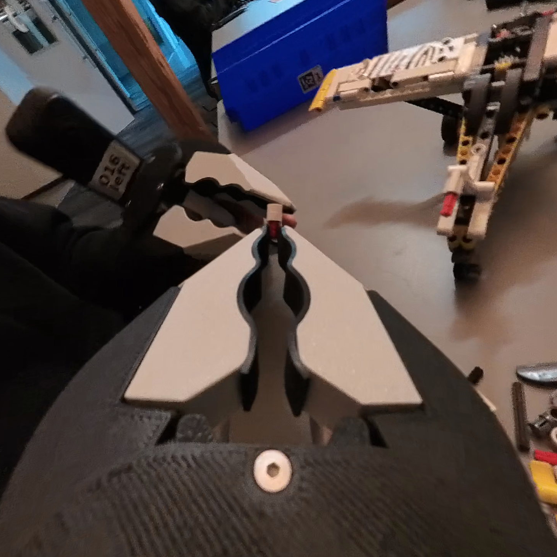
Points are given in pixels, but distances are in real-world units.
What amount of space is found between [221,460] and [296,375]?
27mm

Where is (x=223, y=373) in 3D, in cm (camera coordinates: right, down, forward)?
(-1.2, 2.1, 7.1)

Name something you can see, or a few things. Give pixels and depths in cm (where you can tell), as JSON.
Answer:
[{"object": "model", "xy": [473, 79], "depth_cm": 20.1}, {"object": "table", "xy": [365, 267], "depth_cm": 25.3}, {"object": "red pin", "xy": [274, 229]}, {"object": "blue bin", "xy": [305, 47], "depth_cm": 44.8}]

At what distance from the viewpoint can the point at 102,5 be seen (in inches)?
54.78

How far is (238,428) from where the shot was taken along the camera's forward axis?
0.21 meters

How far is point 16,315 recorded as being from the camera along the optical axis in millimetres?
258

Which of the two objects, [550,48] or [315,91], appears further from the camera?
[315,91]

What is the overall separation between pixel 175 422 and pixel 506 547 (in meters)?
0.06

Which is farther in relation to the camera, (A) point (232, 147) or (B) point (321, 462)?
(A) point (232, 147)

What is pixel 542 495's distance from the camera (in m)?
0.14

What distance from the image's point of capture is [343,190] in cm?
32.4

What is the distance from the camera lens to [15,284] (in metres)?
0.27

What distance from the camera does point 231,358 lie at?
0.243 ft

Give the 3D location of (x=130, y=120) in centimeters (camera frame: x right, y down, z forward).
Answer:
(-222.3, -236.9, 445.2)

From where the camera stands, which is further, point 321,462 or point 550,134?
point 550,134

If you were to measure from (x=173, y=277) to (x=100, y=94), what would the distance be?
5144mm

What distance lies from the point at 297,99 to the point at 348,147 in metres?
0.20

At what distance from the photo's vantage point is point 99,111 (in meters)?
4.07
